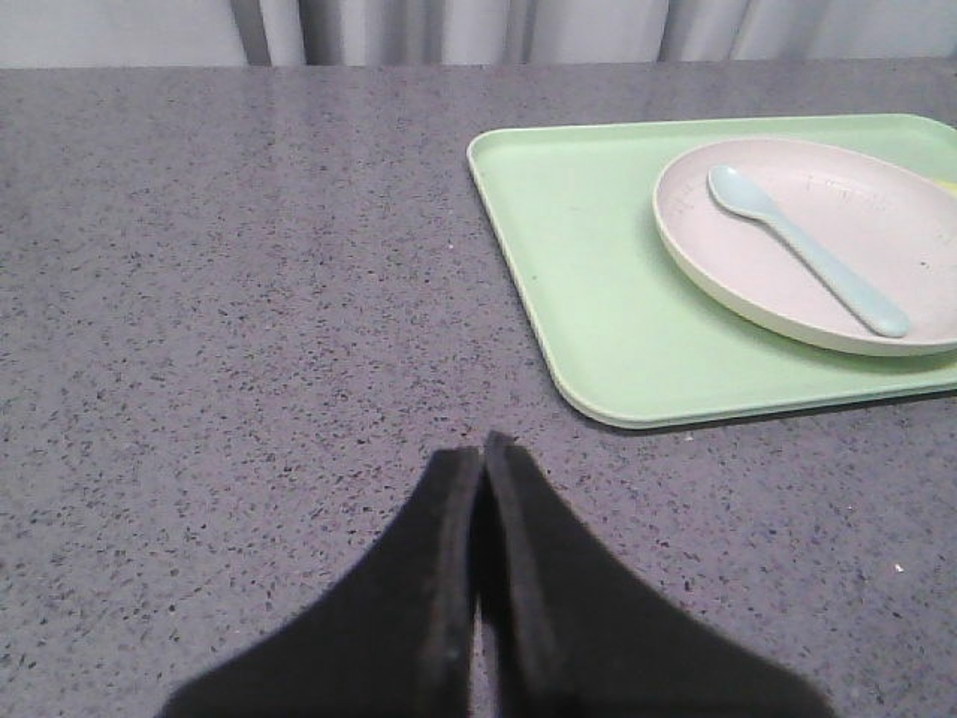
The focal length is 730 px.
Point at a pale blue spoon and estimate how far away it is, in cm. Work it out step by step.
Position in the image: (808, 247)
Endpoints: (709, 172), (906, 332)
Size in pixels = √((906 - 709)² + (332 - 172)²) = 254 px
Physical size ≈ 15.4 cm
Distance from the camera = focal length · physical size / size in pixels = 730 · 15.4 / 254 = 44.3 cm
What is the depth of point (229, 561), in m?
0.269
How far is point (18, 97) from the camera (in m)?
0.518
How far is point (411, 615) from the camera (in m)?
0.070
